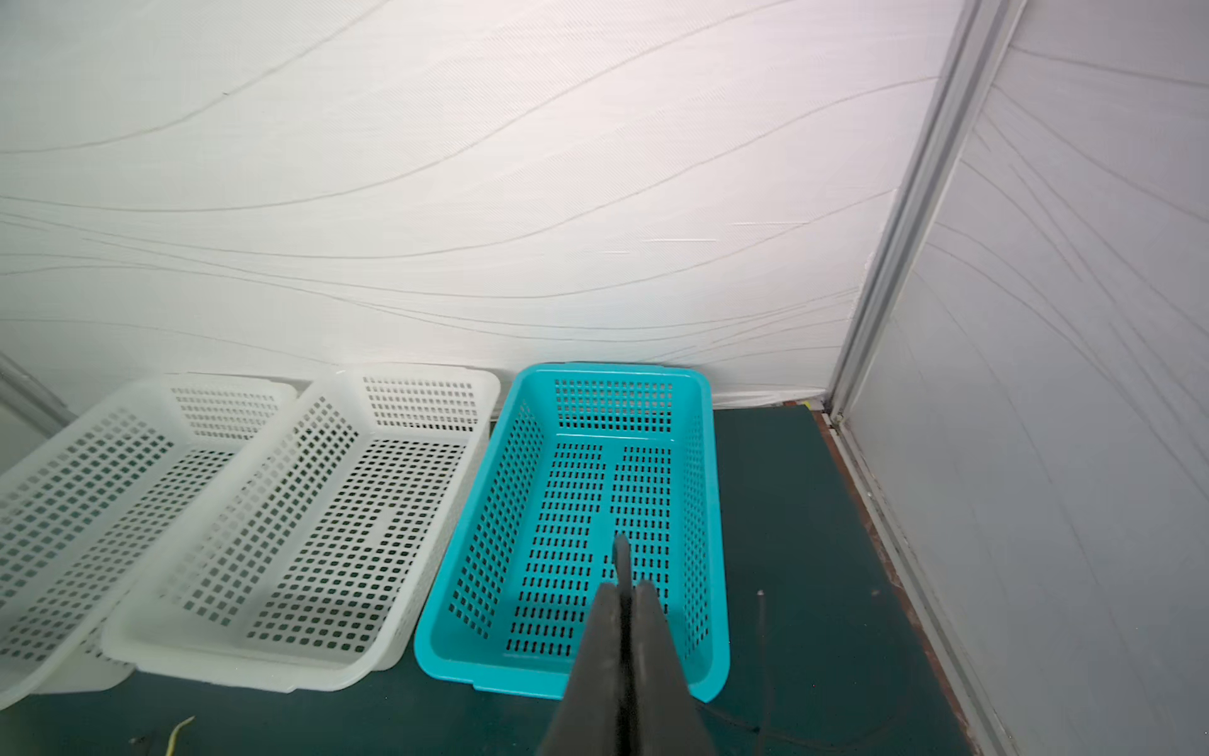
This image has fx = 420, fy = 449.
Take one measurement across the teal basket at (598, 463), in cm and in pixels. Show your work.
True span ~ 26.3 cm
Edges: (456, 529), (720, 533)
Span in the image = sqrt((720 - 456)**2 + (533 - 529)**2) = 264 px
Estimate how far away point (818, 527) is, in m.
0.526
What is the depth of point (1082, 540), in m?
0.315
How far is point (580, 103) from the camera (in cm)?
41.6
